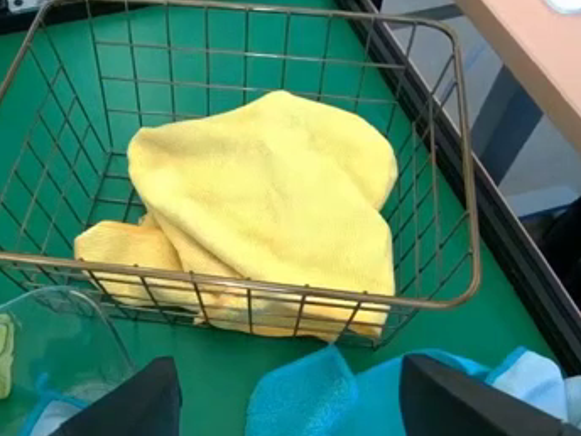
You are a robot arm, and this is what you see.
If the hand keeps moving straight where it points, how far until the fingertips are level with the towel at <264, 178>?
~28.8 centimeters

